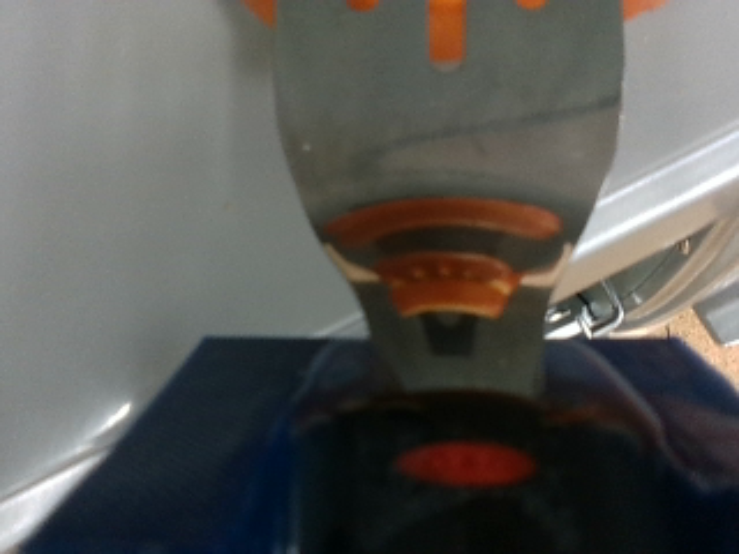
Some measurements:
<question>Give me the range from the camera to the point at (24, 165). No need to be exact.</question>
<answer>15 centimetres</answer>
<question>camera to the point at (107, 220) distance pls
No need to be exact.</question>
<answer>15 centimetres</answer>
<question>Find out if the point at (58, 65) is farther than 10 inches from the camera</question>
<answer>no</answer>
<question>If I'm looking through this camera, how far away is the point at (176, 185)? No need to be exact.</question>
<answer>15 centimetres</answer>
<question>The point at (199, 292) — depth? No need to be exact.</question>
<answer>15 centimetres</answer>
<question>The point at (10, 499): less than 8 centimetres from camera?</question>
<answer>no</answer>
